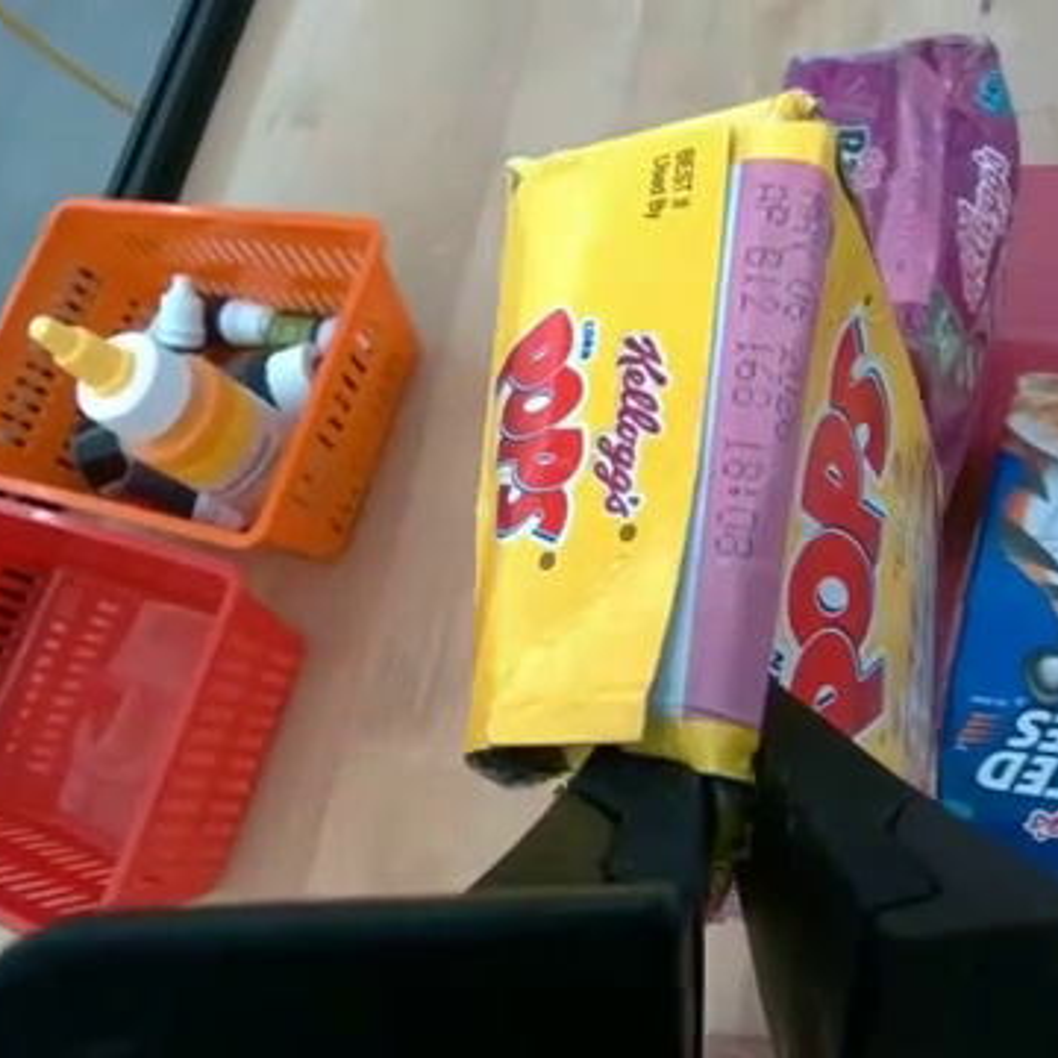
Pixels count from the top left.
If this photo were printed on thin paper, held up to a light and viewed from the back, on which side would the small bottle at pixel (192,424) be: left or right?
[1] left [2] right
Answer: [2]
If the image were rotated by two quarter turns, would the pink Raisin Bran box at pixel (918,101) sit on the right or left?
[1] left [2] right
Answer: [1]
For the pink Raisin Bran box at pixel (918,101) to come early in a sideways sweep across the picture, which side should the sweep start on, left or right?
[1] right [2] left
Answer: [1]
